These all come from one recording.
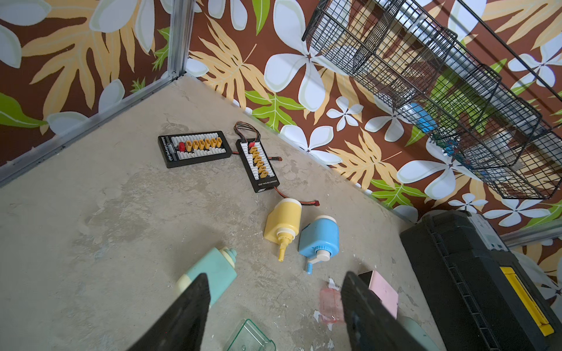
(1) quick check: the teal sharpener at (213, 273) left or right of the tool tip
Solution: Left
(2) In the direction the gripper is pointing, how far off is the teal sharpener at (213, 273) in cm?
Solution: 11.7 cm
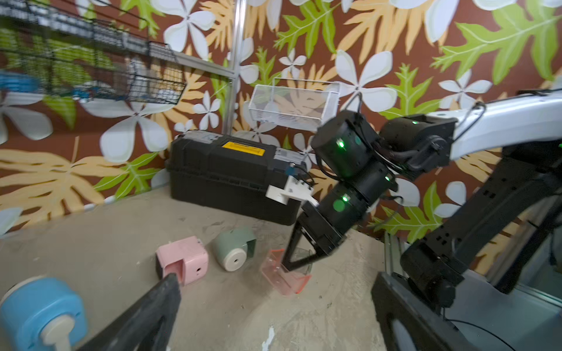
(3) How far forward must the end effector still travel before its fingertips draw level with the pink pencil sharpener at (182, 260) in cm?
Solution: 18.9 cm
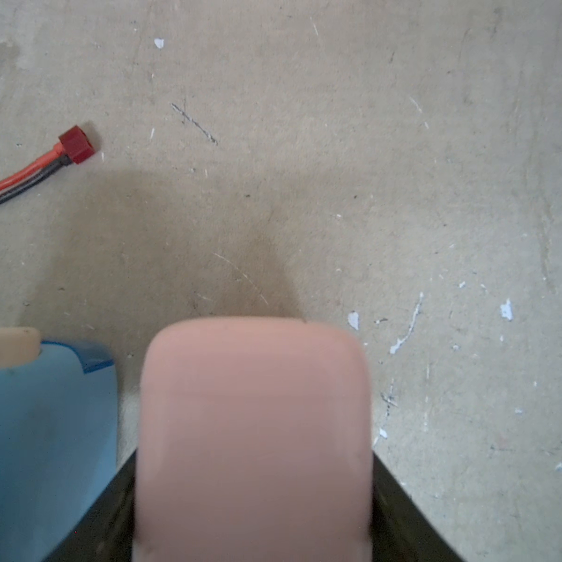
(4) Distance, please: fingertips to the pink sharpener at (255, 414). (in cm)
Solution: 4.0 cm
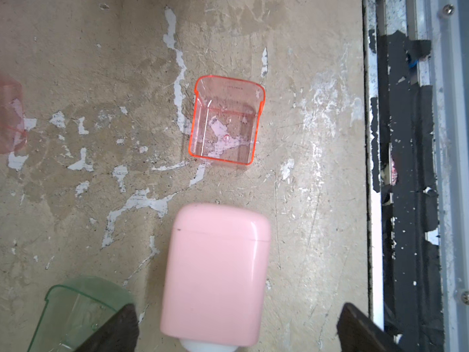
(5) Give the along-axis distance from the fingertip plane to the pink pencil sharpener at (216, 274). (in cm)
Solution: 1.8 cm
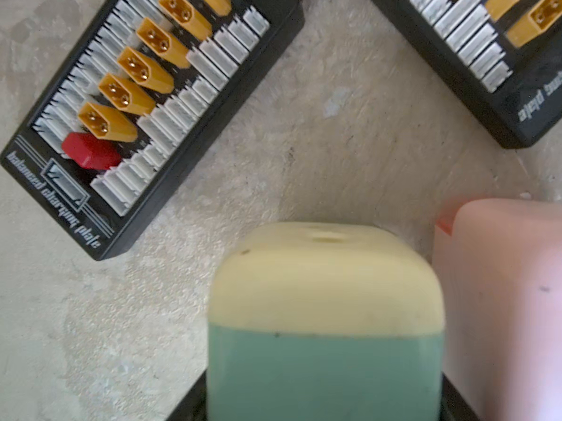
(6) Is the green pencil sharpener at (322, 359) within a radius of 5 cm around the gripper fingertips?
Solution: Yep
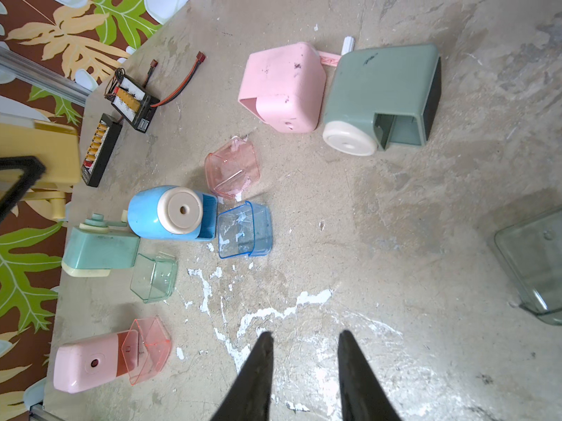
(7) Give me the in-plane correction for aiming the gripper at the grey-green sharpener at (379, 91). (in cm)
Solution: Right 5.4 cm and up 8.3 cm
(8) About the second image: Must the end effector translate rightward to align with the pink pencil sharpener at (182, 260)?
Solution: Nope
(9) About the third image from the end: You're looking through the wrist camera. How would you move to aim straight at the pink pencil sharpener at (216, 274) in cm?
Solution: Left 1.2 cm and up 0.5 cm
